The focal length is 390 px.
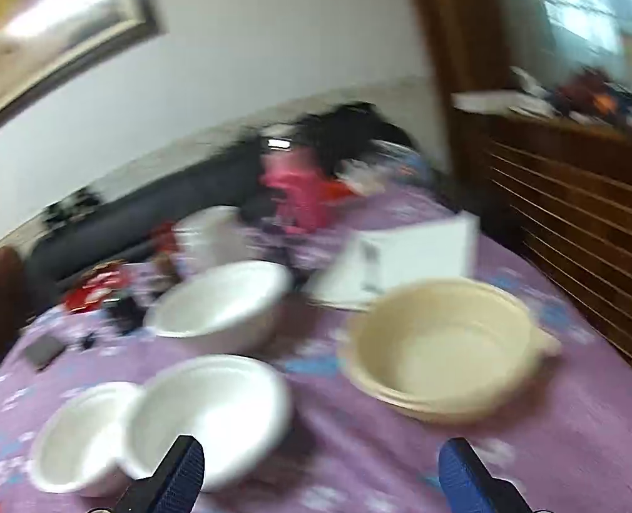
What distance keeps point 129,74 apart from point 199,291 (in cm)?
159.5

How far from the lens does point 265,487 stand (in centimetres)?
23.0

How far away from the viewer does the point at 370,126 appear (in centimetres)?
158.1

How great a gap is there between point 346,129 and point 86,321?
128.6 cm

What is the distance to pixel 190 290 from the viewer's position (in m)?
0.443

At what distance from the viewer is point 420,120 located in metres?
1.811

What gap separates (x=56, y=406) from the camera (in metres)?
0.388

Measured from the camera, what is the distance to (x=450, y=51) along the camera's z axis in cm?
144.3

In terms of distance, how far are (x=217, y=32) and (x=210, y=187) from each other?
0.771 m

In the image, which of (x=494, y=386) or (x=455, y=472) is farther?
(x=494, y=386)

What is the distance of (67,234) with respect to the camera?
1509 millimetres

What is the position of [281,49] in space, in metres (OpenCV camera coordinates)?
(-0.156, -0.984, 1.617)

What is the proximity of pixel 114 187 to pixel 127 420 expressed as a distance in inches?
67.75

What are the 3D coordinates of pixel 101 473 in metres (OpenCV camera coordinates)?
(-0.168, 0.157, 0.225)

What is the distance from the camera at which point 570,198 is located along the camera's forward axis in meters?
0.857

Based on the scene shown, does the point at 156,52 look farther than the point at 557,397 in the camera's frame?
Yes

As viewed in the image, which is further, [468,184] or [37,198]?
[37,198]
